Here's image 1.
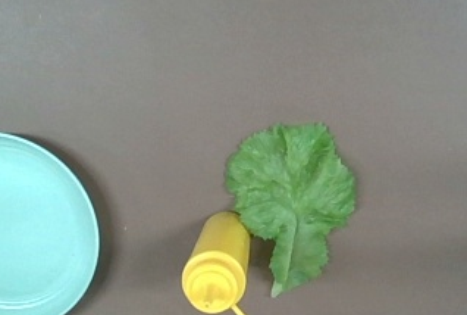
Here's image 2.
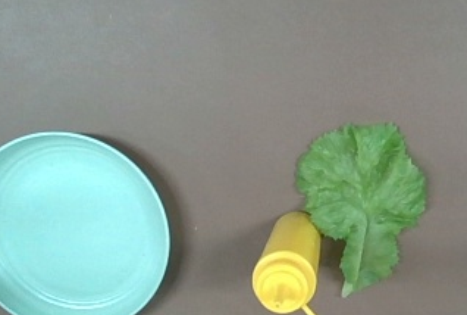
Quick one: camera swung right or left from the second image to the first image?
right

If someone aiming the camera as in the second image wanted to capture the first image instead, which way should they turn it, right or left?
right

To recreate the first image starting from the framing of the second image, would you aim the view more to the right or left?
right

